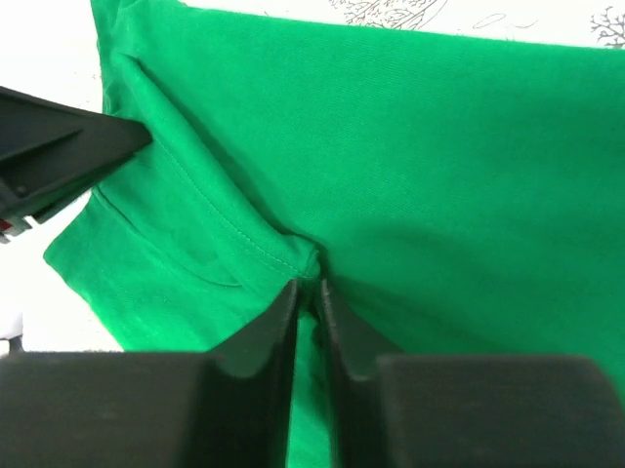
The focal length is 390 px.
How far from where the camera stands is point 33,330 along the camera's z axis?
51.9 centimetres

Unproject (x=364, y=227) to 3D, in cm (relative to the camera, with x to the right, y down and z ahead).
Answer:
(1.9, -0.4, 14.0)

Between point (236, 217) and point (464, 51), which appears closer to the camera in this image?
point (464, 51)

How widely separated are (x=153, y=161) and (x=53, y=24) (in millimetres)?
266

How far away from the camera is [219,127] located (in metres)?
0.19

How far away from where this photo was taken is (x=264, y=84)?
0.562 ft

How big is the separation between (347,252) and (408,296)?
2.9cm

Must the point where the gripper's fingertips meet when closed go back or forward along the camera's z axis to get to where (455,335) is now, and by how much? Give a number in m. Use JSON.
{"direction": "back", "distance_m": 0.026}

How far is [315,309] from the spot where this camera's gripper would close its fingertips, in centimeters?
0.9

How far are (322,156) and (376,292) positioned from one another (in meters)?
0.06

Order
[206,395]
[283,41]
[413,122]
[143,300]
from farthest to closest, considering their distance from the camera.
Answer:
[143,300], [283,41], [413,122], [206,395]

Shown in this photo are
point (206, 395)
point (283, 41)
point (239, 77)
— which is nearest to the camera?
point (206, 395)

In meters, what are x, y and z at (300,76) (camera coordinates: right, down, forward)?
(-0.005, -0.066, 0.157)

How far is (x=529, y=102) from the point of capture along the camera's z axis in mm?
103

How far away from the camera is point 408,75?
12.5 cm

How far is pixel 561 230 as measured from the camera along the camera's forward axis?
0.334 ft

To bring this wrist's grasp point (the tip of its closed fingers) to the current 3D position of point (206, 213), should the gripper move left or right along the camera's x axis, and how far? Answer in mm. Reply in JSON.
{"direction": "left", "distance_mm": 51}

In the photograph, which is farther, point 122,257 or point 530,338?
point 122,257

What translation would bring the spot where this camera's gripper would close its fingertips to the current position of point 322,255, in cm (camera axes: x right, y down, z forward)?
(0.5, -1.2, 0.5)

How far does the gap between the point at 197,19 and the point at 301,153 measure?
10.0cm

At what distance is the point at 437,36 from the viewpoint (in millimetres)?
118

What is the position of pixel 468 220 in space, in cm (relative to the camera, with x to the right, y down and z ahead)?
(4.7, -0.5, 11.6)

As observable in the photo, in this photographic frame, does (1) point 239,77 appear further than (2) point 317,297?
Yes

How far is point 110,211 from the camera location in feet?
0.84

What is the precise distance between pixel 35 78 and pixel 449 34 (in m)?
0.48

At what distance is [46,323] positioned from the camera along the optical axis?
0.47 meters

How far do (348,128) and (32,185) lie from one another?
159mm
